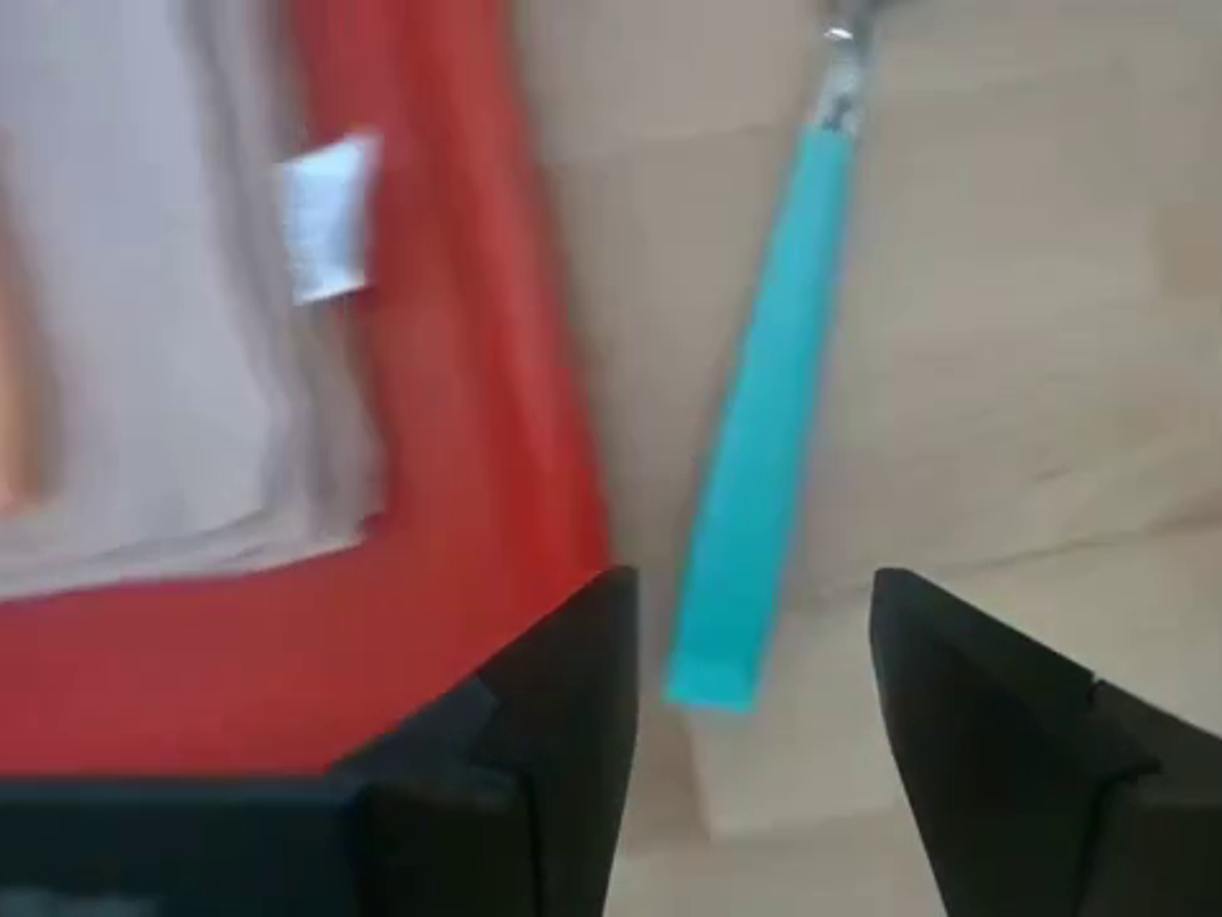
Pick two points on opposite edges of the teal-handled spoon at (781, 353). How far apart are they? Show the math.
True size ≈ 1.6 cm
Edge pixels: (738, 344), (820, 362)
Size in the image = sqrt((820 - 738)^2 + (362 - 344)^2) = 84 px
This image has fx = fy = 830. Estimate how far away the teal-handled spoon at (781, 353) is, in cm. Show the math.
Depth = focal length * true size / size in the image = 830 * 1.6 / 84 = 15.8 cm
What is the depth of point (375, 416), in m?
0.159
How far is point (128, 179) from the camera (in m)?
0.152
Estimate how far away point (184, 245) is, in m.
0.151
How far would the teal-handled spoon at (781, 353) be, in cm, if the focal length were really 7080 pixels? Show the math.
Depth = focal length * true size / size in the image = 7080 * 1.6 / 84 = 134.9 cm
